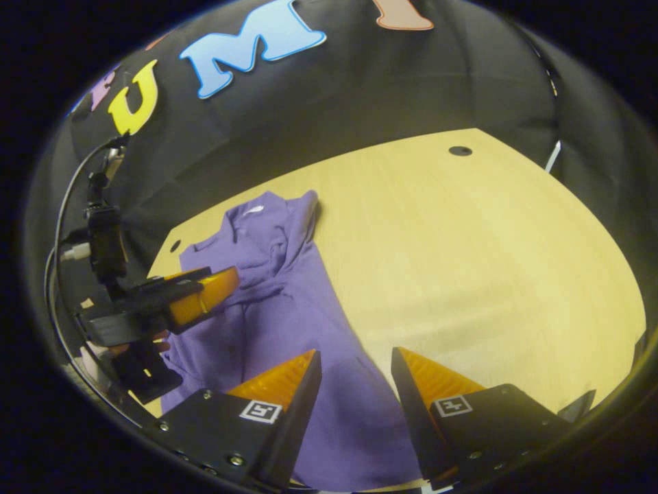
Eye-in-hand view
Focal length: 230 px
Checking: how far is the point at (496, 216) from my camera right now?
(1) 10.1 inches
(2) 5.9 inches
1
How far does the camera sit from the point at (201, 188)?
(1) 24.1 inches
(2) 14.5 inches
1
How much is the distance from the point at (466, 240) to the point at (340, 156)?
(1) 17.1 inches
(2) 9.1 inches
1
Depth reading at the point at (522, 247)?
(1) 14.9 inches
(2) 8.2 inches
2
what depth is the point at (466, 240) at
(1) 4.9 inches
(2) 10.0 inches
2
